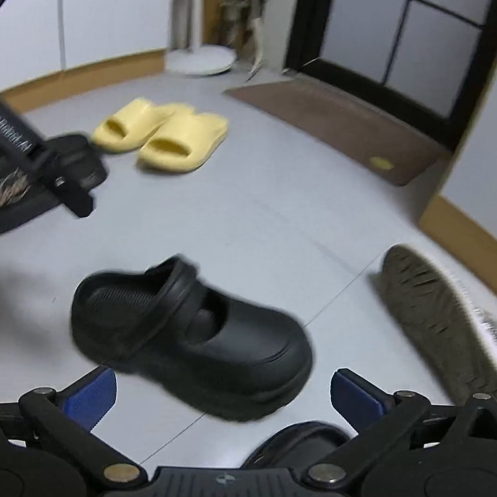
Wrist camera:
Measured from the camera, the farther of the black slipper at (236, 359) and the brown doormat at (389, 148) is the brown doormat.
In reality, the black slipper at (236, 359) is 4.4 in wide.
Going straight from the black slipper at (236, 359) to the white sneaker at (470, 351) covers 11.1 in.
